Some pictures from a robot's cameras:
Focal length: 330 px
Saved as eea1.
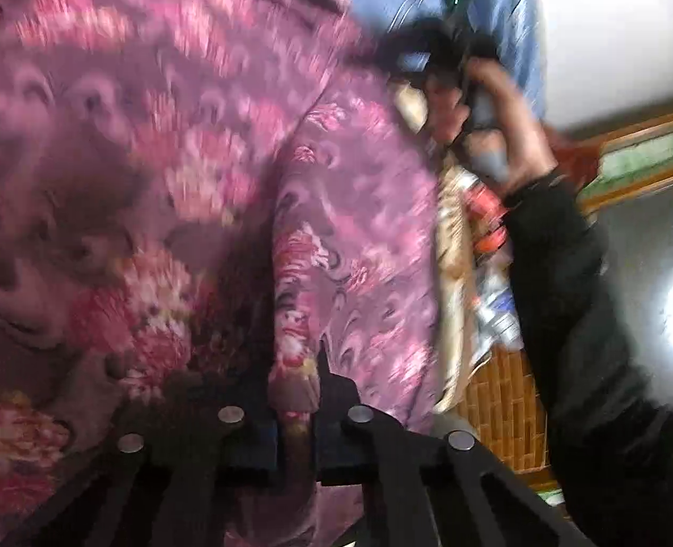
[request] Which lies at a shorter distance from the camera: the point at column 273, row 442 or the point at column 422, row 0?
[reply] point at column 273, row 442
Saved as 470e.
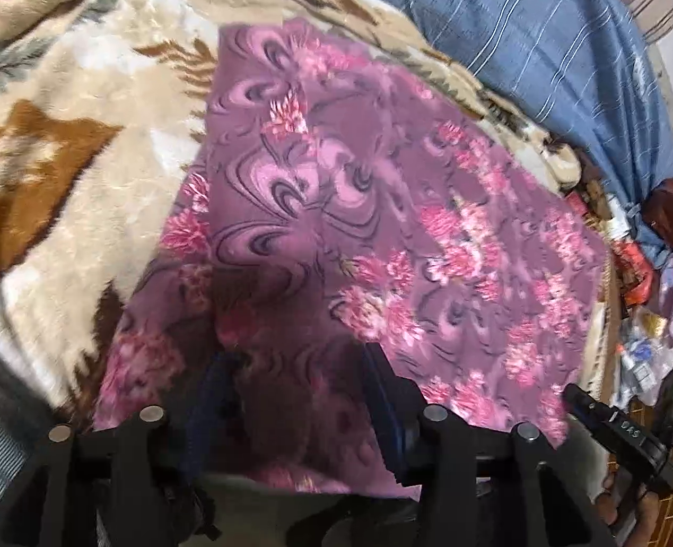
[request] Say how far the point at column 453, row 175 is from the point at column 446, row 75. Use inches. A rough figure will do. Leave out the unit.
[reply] 10
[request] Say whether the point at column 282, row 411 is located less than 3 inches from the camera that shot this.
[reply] nope
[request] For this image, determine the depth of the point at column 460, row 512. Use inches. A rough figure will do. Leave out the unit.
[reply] 2
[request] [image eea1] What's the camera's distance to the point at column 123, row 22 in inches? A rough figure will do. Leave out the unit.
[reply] 4
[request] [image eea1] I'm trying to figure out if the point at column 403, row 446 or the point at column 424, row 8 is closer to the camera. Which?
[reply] point at column 403, row 446
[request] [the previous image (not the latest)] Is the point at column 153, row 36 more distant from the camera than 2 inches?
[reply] yep
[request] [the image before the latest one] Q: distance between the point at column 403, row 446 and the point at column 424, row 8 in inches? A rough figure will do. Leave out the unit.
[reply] 20
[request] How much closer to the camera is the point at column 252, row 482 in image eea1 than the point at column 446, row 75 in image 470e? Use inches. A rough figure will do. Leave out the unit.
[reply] 11
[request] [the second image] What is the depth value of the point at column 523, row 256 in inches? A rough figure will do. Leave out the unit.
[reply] 9
